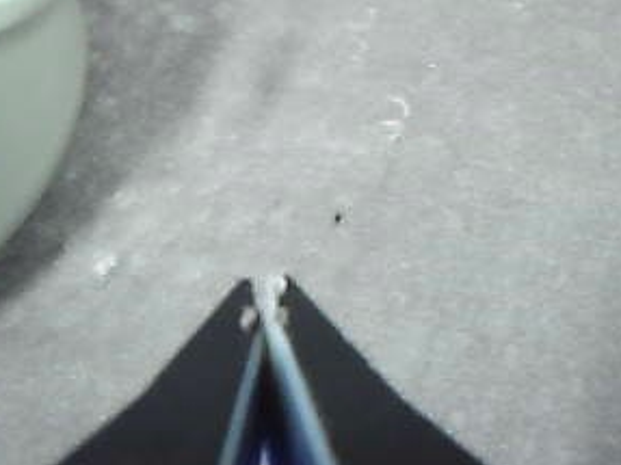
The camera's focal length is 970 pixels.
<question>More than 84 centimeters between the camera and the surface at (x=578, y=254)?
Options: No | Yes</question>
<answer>No</answer>
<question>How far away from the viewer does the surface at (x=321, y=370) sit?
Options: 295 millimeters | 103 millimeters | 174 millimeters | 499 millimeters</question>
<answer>103 millimeters</answer>
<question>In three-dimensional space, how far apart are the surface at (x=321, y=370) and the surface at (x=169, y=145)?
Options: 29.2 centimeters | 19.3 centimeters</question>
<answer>29.2 centimeters</answer>
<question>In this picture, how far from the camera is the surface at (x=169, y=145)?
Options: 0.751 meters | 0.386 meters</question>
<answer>0.386 meters</answer>
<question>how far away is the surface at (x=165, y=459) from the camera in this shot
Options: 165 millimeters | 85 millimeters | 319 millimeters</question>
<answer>85 millimeters</answer>
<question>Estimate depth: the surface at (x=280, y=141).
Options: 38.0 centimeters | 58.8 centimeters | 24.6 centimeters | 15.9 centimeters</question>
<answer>38.0 centimeters</answer>
